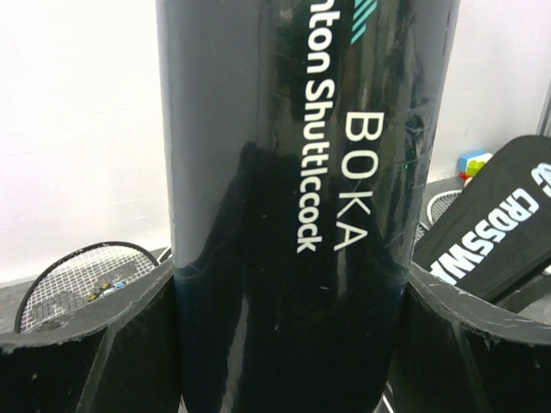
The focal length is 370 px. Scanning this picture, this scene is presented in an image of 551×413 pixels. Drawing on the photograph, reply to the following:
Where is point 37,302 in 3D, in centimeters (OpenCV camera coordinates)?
(-34.3, 13.9, 55.0)

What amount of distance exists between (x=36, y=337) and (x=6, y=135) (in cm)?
59.9

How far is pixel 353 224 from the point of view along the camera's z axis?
7.5 centimetres

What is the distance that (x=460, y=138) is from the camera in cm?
77.2

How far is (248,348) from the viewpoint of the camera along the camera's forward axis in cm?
8.4

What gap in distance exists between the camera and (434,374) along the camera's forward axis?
8.7 centimetres

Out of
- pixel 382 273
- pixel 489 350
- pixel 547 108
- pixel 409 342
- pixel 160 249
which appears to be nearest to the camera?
pixel 489 350

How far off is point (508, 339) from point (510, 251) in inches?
22.37

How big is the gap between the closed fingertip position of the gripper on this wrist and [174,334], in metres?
0.06

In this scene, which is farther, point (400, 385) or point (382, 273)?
point (400, 385)

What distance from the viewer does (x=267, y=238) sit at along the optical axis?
2.94 inches

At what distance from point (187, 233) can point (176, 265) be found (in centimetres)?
1.5

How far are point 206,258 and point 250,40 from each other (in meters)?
0.05

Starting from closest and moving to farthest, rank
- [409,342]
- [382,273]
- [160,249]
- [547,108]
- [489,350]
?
[489,350] → [382,273] → [409,342] → [160,249] → [547,108]

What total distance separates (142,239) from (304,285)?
0.65 metres

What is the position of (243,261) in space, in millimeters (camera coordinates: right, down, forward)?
(-7, 12, 78)

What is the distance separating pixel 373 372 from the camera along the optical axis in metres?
0.09

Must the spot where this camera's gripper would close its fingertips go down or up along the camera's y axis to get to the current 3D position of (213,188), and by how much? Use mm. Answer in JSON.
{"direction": "up", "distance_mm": 23}

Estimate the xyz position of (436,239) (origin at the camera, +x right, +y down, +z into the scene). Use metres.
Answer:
(0.252, 0.052, 0.570)

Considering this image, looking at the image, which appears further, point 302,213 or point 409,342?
point 409,342

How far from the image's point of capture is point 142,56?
543mm

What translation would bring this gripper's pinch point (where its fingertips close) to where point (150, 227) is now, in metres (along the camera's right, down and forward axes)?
(-0.227, 0.018, 0.521)

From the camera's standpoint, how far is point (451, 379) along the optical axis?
0.256ft

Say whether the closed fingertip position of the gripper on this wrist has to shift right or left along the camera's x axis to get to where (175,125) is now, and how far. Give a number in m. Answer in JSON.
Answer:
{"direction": "left", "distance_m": 0.027}

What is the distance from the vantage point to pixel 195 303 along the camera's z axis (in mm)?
90

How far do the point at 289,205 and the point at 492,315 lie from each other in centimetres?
5.1

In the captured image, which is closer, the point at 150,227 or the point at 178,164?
the point at 178,164
